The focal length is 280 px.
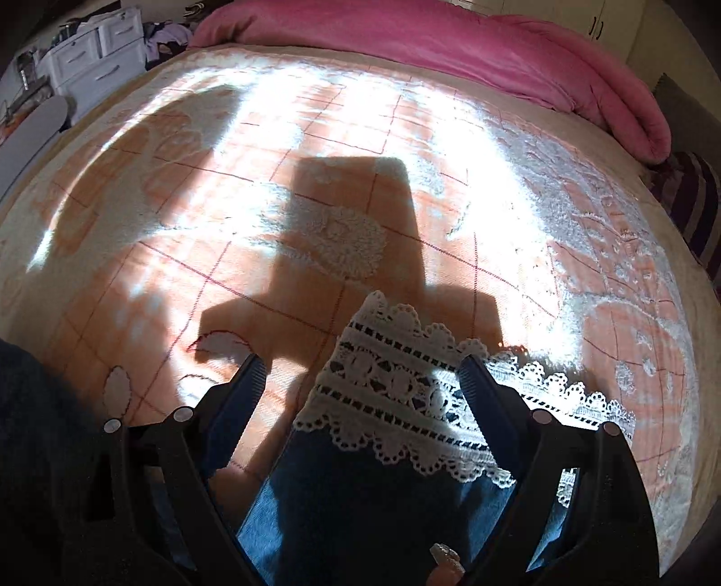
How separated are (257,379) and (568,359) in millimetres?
179

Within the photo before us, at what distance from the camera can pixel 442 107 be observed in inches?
11.43

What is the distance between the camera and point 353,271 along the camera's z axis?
0.504 feet

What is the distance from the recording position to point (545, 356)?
138mm

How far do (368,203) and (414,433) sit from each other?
5.61 inches

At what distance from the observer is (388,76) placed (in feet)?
1.107

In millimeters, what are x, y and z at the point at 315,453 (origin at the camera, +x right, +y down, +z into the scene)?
(-20, 72, 104)

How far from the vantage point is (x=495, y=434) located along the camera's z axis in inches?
2.92

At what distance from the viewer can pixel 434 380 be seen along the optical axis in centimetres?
12.4

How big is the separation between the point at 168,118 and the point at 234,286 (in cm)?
28.6

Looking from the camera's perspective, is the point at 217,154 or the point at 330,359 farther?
the point at 217,154

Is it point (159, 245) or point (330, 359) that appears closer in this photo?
point (330, 359)

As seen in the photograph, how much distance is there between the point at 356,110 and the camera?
0.254 meters

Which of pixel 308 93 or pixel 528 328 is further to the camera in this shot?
pixel 308 93

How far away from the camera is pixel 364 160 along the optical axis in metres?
0.206

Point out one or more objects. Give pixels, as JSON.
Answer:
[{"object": "pink duvet", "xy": [451, 50]}, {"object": "white lace hem", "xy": [397, 401]}, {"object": "striped pillow", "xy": [695, 199]}]

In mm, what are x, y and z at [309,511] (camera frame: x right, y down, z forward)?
(-22, 94, 87)

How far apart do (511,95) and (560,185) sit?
1.212 feet
